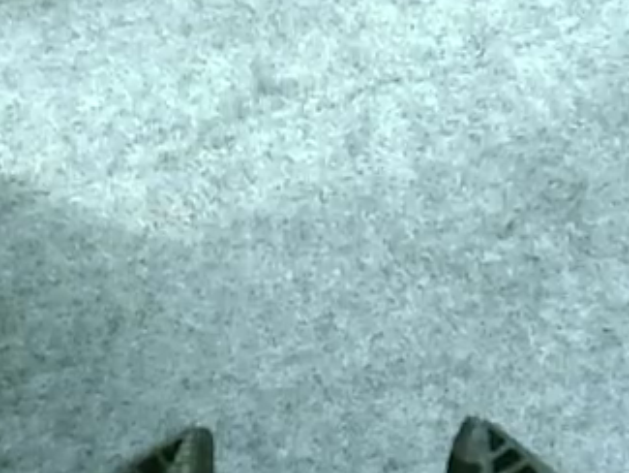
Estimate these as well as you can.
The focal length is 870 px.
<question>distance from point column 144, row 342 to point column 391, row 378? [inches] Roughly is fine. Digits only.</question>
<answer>2</answer>
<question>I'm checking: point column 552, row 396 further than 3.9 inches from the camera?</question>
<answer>yes</answer>
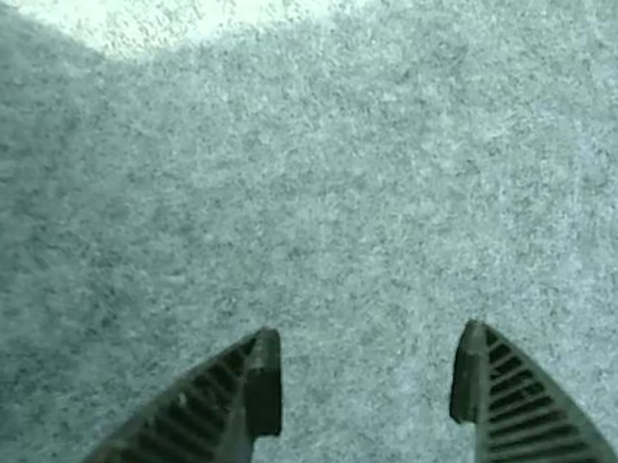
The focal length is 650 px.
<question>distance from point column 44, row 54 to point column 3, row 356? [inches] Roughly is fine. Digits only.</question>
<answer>3</answer>
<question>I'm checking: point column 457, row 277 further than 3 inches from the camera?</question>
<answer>yes</answer>
